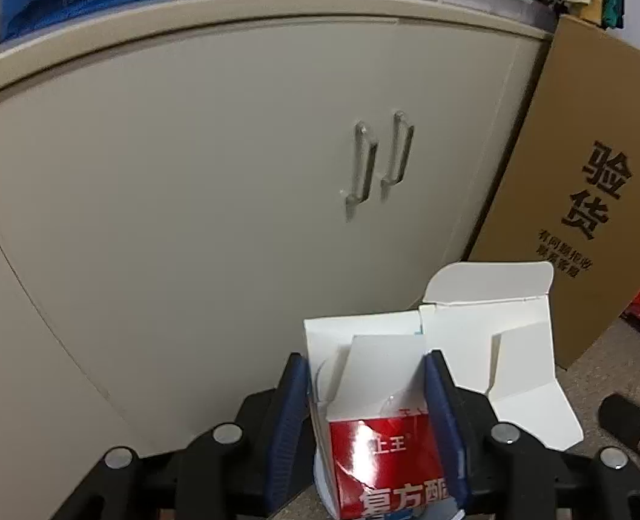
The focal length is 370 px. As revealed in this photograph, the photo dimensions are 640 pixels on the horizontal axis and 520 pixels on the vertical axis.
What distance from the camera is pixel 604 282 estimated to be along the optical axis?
0.692 m

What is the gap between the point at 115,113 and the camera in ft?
0.638

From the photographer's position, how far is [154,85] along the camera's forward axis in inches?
7.95

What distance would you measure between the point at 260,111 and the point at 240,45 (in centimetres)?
6.1

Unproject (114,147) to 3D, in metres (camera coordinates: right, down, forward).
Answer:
(-0.135, -0.072, 0.207)

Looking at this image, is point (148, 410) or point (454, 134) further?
point (454, 134)

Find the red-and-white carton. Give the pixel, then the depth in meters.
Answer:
(391, 464), 0.094 meters

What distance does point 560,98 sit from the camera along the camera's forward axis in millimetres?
597

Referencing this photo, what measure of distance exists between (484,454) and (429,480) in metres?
0.034

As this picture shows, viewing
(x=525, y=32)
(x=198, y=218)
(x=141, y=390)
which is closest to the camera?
(x=198, y=218)

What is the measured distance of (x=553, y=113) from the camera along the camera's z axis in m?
0.626

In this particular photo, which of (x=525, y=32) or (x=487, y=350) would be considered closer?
(x=487, y=350)

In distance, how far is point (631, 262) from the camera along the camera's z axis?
0.620m

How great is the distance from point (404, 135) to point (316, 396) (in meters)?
0.381

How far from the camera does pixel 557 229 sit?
0.740 m

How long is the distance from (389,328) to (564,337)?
978mm

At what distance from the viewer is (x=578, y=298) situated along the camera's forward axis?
0.763 m

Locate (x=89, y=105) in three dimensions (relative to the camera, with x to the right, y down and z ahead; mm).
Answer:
(-140, -92, 178)
